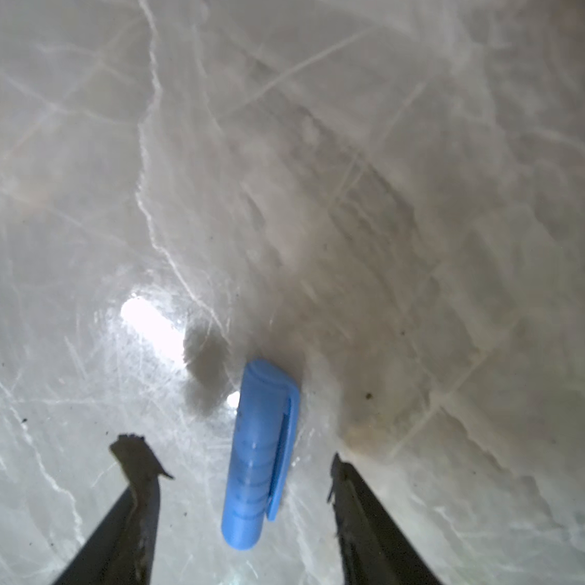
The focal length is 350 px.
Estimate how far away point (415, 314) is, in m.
0.091
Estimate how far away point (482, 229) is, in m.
0.082
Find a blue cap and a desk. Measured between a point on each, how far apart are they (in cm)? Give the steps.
Blue cap: at (259, 455), depth ≈ 9.9 cm
Desk: at (501, 191), depth ≈ 7.9 cm
Offset across the image ≈ 8.5 cm
Depth offset = 9.9 − 7.9 = 2.0 cm
Straight-line distance = √(offset across the image² + depth offset²) = √(8.5² + 2.0²) = 8.7 cm
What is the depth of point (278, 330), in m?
0.098
